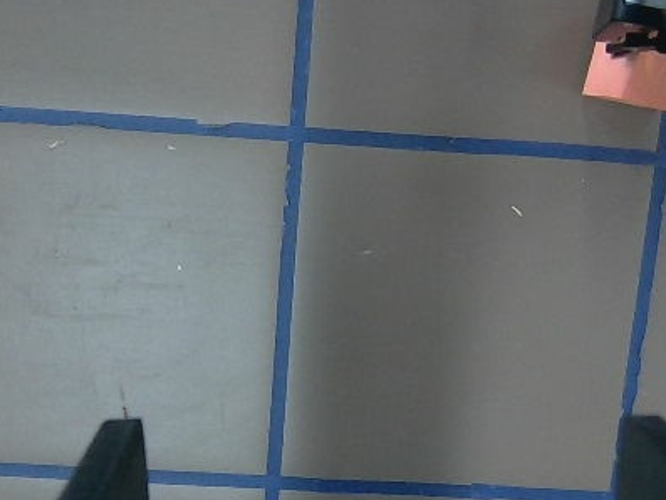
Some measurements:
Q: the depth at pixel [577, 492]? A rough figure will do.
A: 55 centimeters
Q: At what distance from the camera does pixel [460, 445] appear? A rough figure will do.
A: 54 centimeters
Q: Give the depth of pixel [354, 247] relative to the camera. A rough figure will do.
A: 51 centimeters
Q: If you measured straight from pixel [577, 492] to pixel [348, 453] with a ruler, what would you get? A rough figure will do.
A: 16 centimeters
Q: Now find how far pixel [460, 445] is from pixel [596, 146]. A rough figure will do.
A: 22 centimeters
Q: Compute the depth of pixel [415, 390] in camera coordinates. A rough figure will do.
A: 53 centimeters
